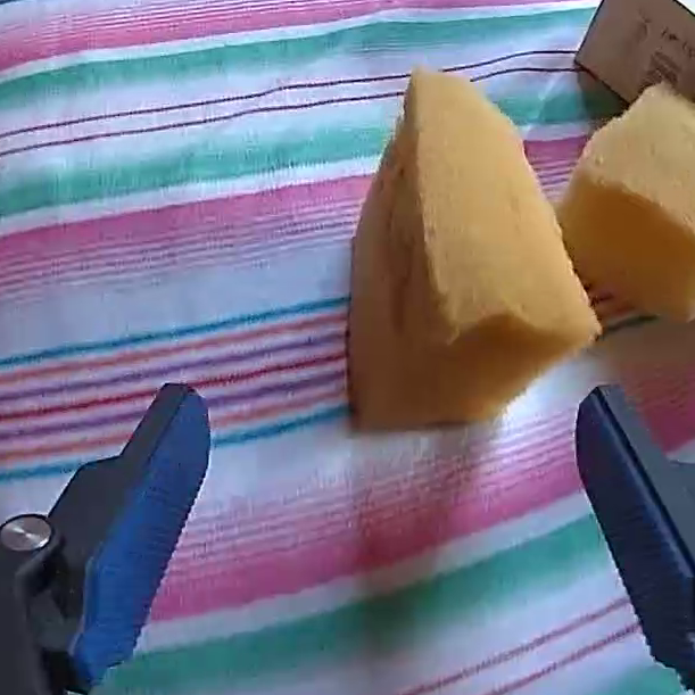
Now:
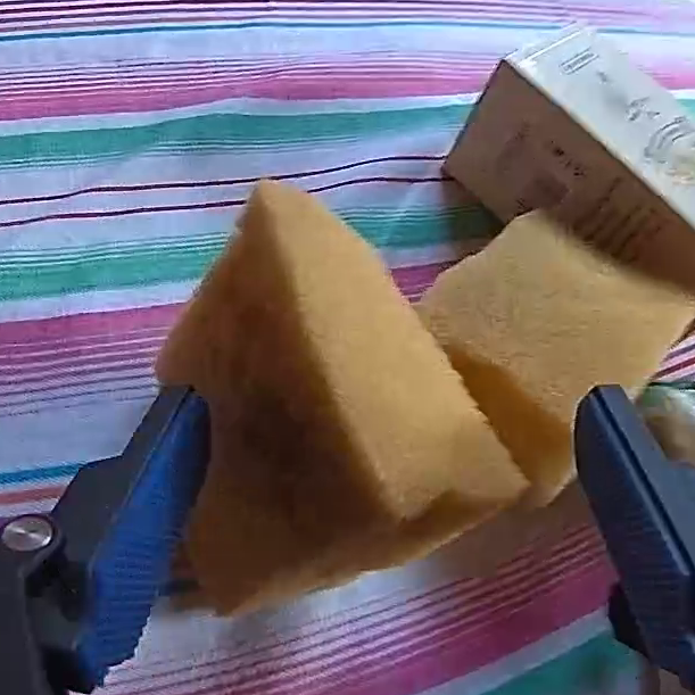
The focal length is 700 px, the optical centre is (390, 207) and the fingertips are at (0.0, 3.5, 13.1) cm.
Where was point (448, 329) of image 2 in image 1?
[604, 174]
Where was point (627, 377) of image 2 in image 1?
out of view
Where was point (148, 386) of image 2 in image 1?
[353, 239]
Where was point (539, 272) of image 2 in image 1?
[670, 128]
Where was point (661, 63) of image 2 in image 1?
out of view
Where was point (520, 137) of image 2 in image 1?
[640, 26]
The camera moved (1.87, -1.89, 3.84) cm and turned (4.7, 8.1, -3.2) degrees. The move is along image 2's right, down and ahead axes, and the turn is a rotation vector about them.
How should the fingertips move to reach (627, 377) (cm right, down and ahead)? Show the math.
Same point in image 1: out of view, so can't triangulate
Depth ~ 15.2 cm
Right of the camera ~ 5.5 cm
Down from the camera ~ 3.9 cm
Offset = (right, down, depth) - fingertips = (5.5, 3.9, 15.2) - (0.0, 3.5, 13.1) = (5.5, 0.4, 2.1) cm
Between the fingers? no
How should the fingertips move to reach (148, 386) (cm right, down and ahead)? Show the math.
Same point in image 1: (353, 239)
Lens distortion: too large to triangulate
Depth ~ 15.6 cm
Right of the camera ~ -5.8 cm
Down from the camera ~ 4.3 cm
Offset = (right, down, depth) - fingertips = (-5.8, 4.3, 15.6) - (0.0, 3.5, 13.1) = (-5.8, 0.8, 2.5) cm
Between the fingers? no
